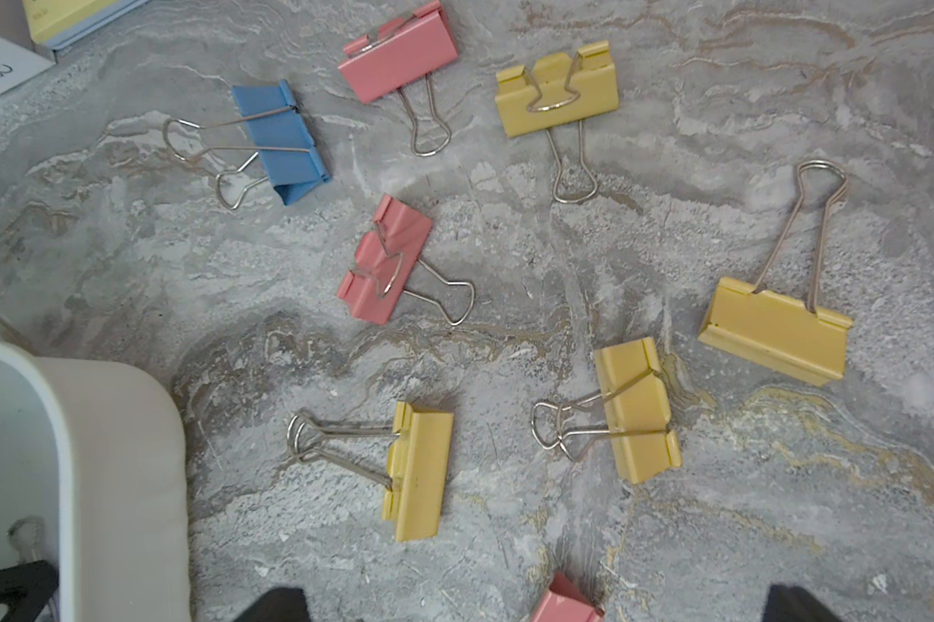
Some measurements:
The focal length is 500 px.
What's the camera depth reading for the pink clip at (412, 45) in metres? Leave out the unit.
0.223

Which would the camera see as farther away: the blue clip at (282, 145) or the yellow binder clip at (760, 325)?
blue clip

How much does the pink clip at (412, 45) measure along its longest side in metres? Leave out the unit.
0.051

